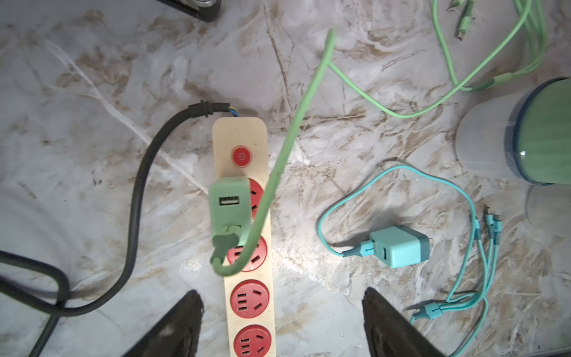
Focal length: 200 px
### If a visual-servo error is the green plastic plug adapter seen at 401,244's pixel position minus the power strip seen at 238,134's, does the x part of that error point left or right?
right

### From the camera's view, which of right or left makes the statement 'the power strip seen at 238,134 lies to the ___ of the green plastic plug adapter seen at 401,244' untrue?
right

